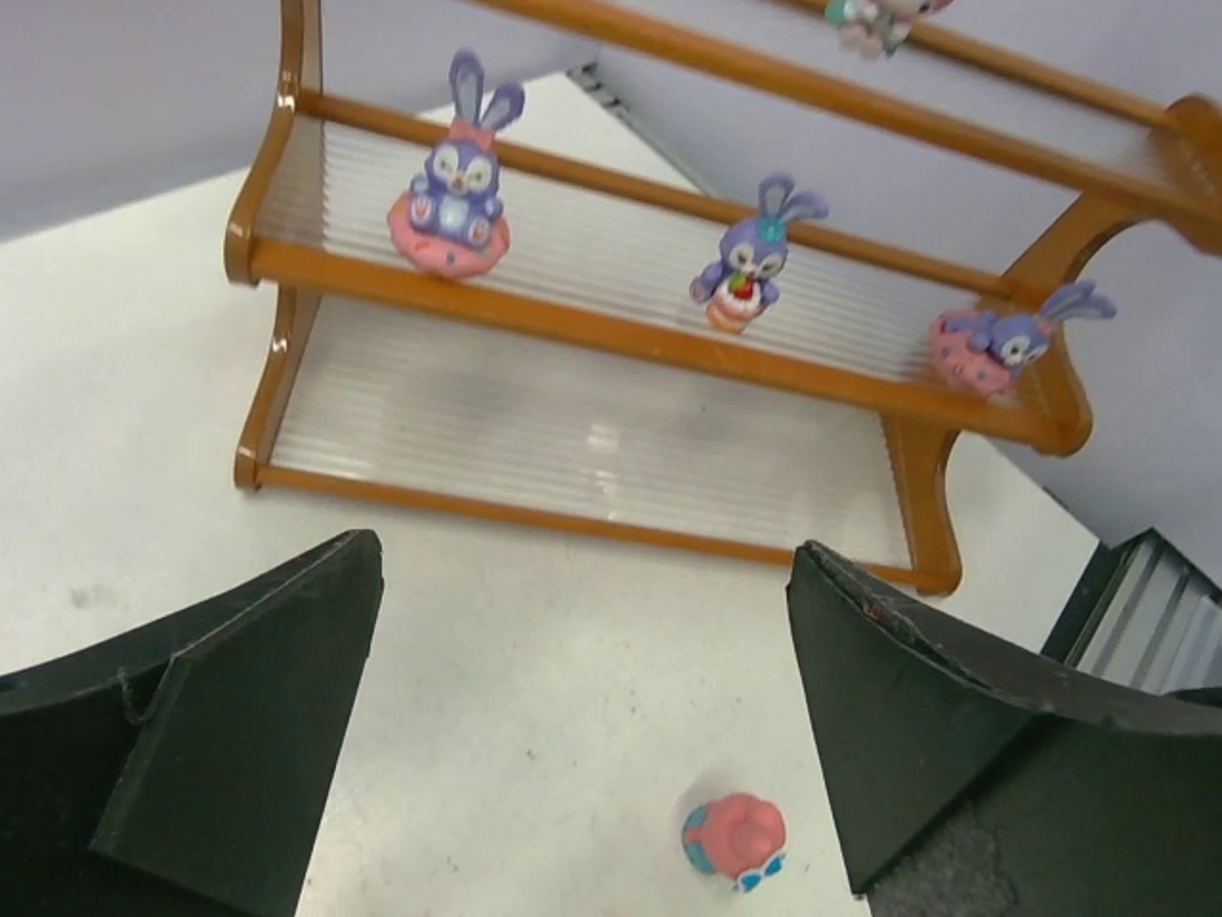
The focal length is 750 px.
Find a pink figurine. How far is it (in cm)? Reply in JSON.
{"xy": [736, 831], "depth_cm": 38.6}
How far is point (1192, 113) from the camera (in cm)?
41.2
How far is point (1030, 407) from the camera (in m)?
0.47
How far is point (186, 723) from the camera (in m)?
0.08
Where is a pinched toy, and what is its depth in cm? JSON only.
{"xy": [447, 220], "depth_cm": 37.2}
